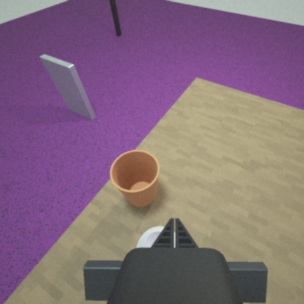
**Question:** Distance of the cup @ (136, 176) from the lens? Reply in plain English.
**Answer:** The scene depth at the cup @ (136, 176) is 407 mm.

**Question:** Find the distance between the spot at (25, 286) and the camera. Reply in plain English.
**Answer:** From where the picture was taken, the spot at (25, 286) is about 330 mm away.

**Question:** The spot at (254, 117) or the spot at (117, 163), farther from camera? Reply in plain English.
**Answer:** Between the spot at (254, 117) and the spot at (117, 163), the more distant from the lens is the spot at (254, 117).

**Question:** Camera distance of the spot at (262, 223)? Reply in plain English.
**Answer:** Seen from the camera, the spot at (262, 223) lies at a depth of 347 mm.

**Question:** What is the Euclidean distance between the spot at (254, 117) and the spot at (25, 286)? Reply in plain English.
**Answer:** Going straight from the spot at (254, 117) to the spot at (25, 286) covers 635 mm.

